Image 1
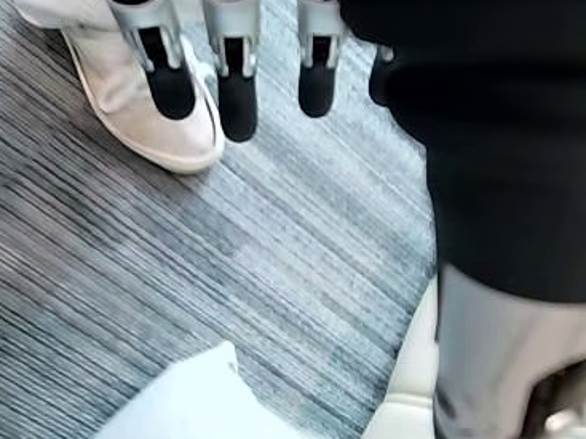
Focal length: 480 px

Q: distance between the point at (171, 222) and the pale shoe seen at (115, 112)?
4.7 inches

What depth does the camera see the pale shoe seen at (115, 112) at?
17.7 inches

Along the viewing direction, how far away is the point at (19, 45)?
17.8 inches

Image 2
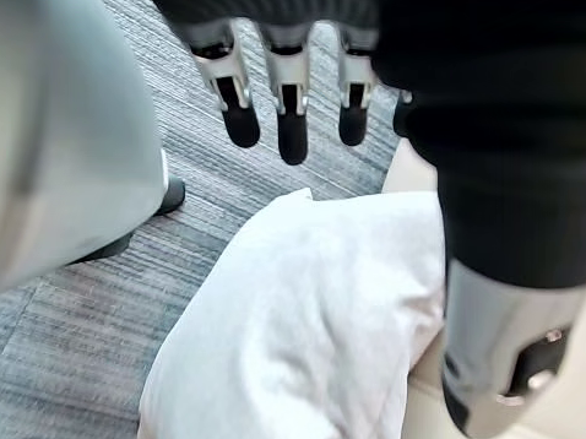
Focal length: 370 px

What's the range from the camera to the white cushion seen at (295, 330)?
11.8 inches

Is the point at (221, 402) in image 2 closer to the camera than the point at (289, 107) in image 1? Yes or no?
yes

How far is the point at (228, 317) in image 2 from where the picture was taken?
13.8 inches

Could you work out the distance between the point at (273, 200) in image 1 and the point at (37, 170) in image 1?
9.5 inches

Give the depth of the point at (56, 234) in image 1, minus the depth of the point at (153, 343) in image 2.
-4.3 inches

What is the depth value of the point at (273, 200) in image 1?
21.6 inches

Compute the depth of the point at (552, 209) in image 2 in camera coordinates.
1.9 inches

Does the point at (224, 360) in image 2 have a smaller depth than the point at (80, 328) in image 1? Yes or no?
yes

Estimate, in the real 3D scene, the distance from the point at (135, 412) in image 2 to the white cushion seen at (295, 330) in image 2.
14.5 inches

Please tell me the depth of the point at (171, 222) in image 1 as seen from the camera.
19.4 inches

